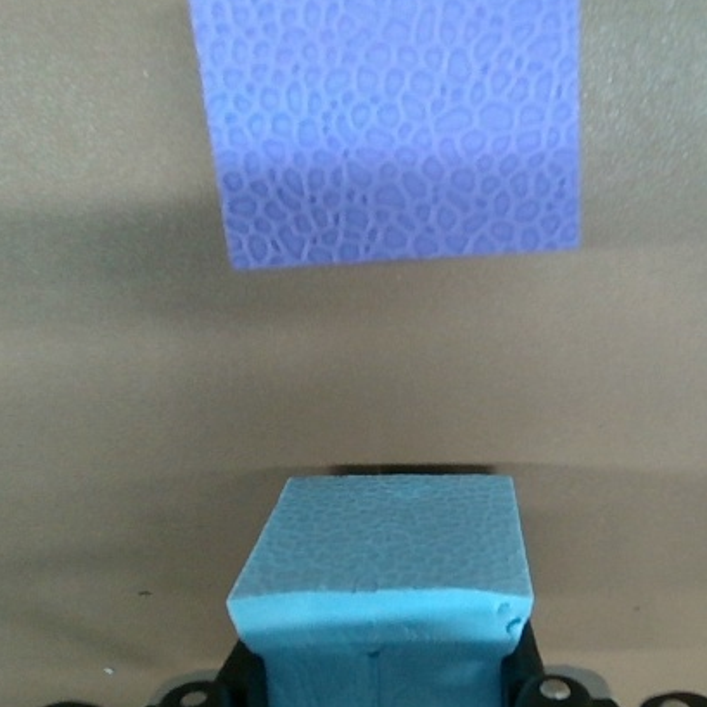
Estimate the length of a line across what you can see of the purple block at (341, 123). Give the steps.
Actual size ≈ 6.0 cm
Endpoints: (208, 123), (578, 123)
Size in pixels = 578 - 208 = 370 px
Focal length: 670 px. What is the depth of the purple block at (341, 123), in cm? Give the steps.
Depth = focal length * actual size / size in pixels = 670 * 6.0 / 370 = 10.9 cm
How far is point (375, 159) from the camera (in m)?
0.11
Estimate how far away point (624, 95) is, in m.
0.15
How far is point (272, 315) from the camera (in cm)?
17.4
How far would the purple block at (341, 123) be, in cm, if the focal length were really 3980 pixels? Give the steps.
Depth = focal length * actual size / size in pixels = 3980 * 6.0 / 370 = 64.5 cm
